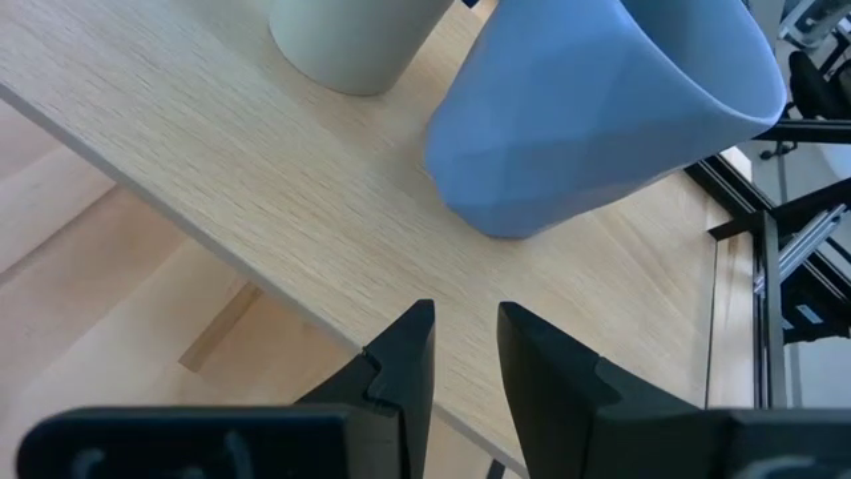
| the pale blue mug at pixel column 600, row 120 camera distance | 11.2 cm |
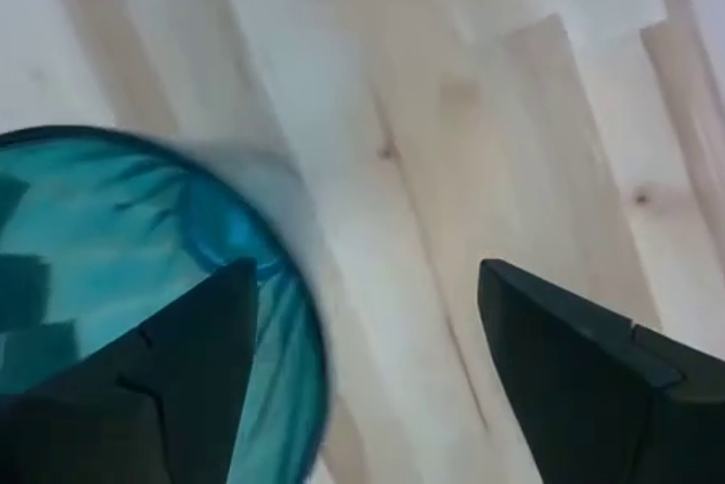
| the teal tumbler at pixel column 60, row 305 camera distance | 25.4 cm |
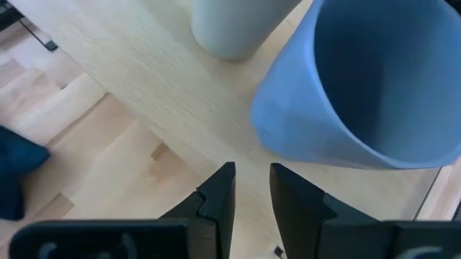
| the dark blue cloth at pixel column 14, row 173 camera distance | 24.0 cm |
